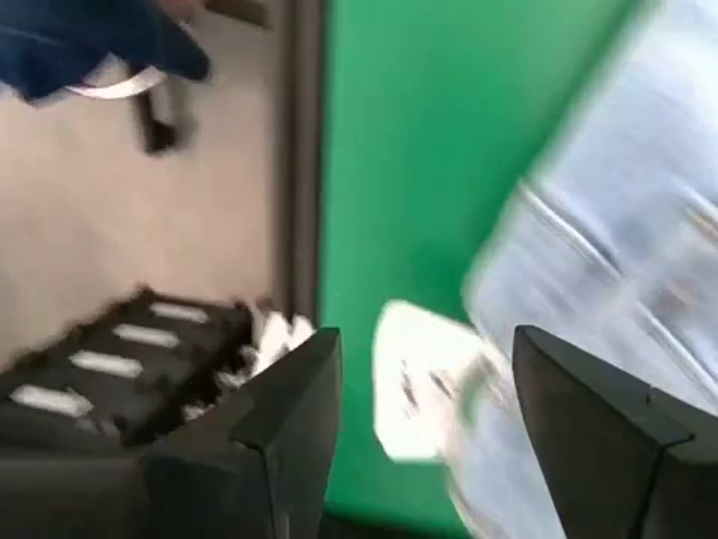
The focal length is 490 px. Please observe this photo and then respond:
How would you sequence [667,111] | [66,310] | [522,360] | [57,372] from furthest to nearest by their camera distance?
[66,310] > [57,372] > [667,111] > [522,360]

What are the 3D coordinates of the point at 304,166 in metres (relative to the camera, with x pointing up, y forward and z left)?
(0.041, 0.196, 0.022)

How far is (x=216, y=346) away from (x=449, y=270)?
0.24 meters

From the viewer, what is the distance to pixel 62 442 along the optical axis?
0.28m

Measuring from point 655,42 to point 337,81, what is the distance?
10.8 cm

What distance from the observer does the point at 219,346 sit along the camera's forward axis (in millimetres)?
379

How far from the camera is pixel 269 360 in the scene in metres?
0.22

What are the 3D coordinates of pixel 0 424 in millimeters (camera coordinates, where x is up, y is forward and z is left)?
(-88, 284, 204)

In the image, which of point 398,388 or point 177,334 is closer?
point 398,388

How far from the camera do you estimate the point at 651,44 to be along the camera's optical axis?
5.84 inches

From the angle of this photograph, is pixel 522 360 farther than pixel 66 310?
No

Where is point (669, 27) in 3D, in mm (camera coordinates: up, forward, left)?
(76, 146, -97)

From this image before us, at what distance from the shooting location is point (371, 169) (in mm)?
190

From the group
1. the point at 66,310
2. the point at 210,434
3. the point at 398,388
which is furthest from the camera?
the point at 66,310

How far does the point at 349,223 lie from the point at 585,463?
0.462ft

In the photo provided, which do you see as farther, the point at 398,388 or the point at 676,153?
the point at 398,388

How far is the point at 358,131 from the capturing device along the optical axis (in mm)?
186

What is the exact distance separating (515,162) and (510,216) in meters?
0.02

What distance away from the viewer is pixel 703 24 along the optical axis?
143mm

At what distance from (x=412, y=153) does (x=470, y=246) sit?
0.04 metres

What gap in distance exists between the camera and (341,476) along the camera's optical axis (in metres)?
0.24

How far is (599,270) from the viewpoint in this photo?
0.549ft

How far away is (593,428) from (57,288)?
1485mm
